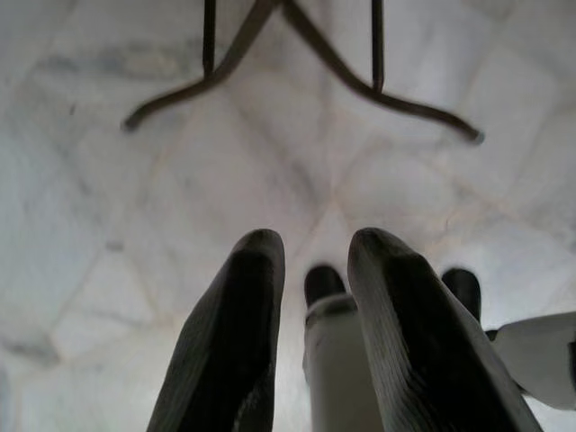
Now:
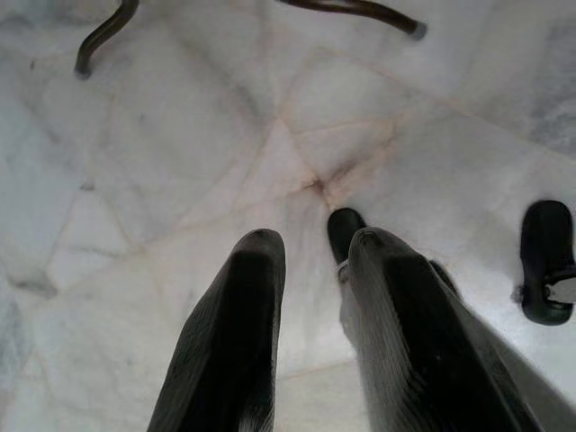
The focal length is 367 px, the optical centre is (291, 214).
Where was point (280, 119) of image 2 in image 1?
[335, 201]
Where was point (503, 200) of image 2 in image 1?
[547, 304]
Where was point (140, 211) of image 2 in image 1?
[174, 279]
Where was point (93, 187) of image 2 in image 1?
[121, 247]
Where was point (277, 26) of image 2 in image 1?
[339, 112]
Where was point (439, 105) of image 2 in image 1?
[490, 207]
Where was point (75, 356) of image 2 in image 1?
out of view
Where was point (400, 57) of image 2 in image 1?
[456, 158]
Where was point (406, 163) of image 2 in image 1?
[456, 259]
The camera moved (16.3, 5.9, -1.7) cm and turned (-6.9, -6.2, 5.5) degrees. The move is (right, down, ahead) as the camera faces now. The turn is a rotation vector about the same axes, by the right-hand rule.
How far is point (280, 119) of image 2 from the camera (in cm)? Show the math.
Match in image 1: (335, 201)
Lens distortion: small
Corrected for the turn = (335, 201) rotated by (6.9, 6.2, -5.5) degrees = (373, 149)
Shift in x = 373 - 280 = 93 px
Pixels from centre = 373 - 291 = 82 px
Depth = (focal length · move right - pixels from centre · move ahead) / shift = (367 · 16.3 - 82 · (-1.7)) / 93 = (5982.1 - (-139.4)) / 93 = 6121.5 / 93 = 65.8 cm
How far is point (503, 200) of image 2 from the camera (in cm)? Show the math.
Match in image 1: (547, 304)
Lens distortion: small
Corrected for the turn = (547, 304) rotated by (6.9, 6.2, -5.5) degrees = (611, 236)
Shift in x = 611 - 503 = 108 px
Pixels from centre = 611 - 291 = 320 px
Depth = (focal length · move right - pixels from centre · move ahead) / shift = (367 · 16.3 - 320 · (-1.7)) / 108 = (5982.1 - (-544)) / 108 = 6526.1 / 108 = 60.4 cm
